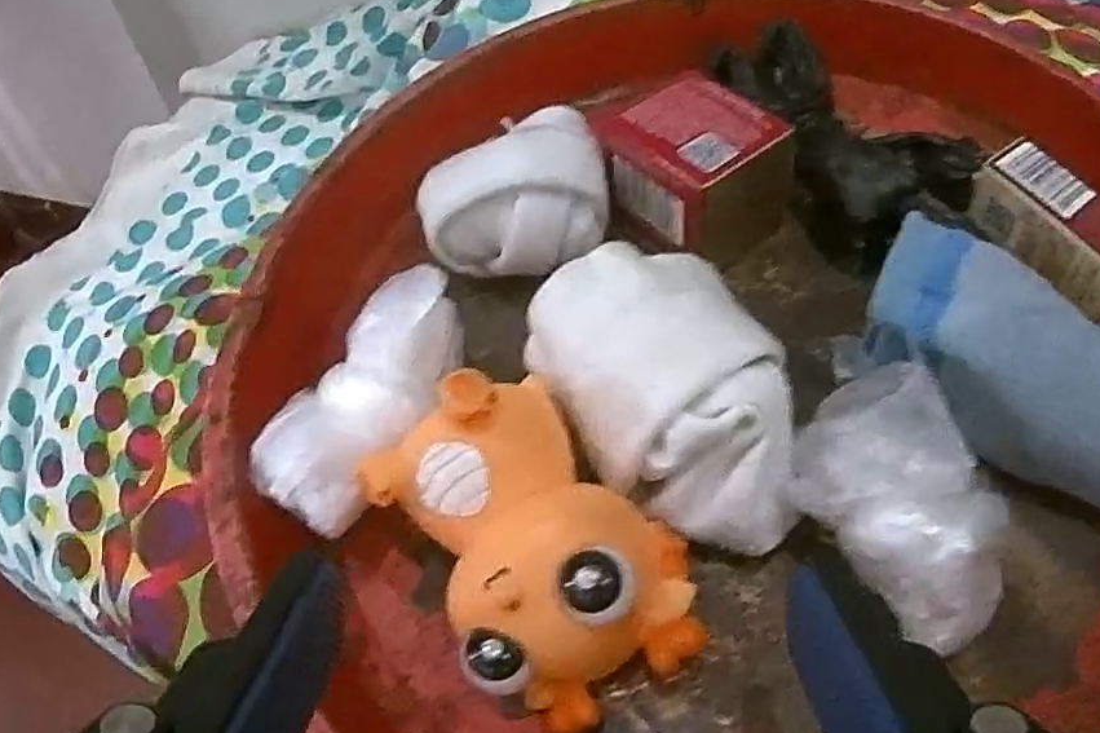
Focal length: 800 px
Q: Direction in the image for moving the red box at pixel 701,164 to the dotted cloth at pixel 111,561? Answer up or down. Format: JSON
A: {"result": "down"}
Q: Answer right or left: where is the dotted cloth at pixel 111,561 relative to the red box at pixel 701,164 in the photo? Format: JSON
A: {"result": "left"}
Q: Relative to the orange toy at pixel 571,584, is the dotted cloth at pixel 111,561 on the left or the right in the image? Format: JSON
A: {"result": "left"}
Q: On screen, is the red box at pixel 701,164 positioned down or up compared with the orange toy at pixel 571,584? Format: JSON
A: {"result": "up"}
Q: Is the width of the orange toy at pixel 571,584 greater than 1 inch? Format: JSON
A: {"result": true}
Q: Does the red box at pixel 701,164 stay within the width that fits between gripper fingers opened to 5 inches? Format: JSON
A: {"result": true}
